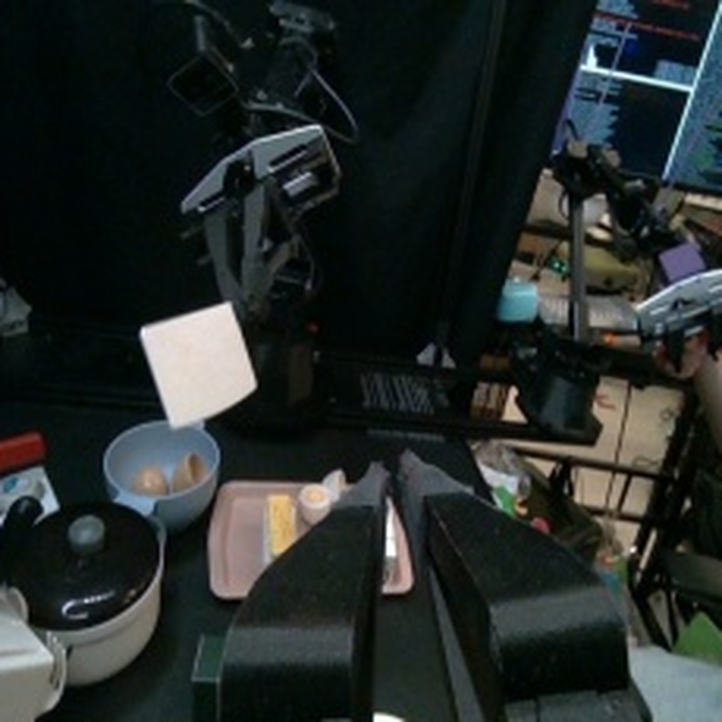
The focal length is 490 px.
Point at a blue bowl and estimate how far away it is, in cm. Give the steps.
Pixel: (161, 472)
Edges: (114, 441), (214, 494)
Size in pixels = sqrt((214 - 114)^2 + (494 - 441)^2) = 113 px
Actual size: about 10.7 cm
Distance = focal length * actual size / size in pixels = 490 * 10.7 / 113 = 46.4 cm
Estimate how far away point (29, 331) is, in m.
0.65
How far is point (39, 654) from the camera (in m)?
0.27
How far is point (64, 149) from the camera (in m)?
0.61
